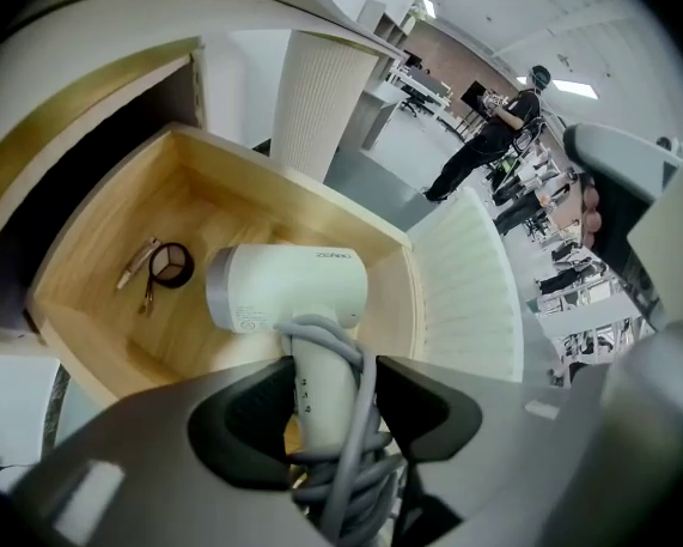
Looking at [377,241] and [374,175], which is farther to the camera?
[374,175]

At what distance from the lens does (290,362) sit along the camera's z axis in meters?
0.086

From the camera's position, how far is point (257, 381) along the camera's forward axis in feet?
0.203

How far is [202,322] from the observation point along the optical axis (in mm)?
166

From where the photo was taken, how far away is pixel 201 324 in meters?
0.164

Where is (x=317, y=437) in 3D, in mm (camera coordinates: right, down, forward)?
(-10, 75, 65)

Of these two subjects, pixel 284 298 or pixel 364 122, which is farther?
pixel 364 122

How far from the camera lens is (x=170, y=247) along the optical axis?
16.5cm

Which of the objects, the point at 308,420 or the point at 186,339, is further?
the point at 186,339

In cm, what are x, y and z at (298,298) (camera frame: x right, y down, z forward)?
(-2.6, 1.5, 10.4)

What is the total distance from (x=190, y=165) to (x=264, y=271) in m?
0.180

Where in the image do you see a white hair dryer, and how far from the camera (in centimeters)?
(292, 285), 10.3 centimeters

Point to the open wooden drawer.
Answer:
(95, 291)

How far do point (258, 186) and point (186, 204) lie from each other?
0.126 meters

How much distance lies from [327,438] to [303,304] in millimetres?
71

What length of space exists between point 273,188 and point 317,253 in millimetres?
98

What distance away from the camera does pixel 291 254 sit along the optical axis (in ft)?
0.345

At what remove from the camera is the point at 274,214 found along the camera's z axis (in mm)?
189

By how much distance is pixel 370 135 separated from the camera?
1.629 metres
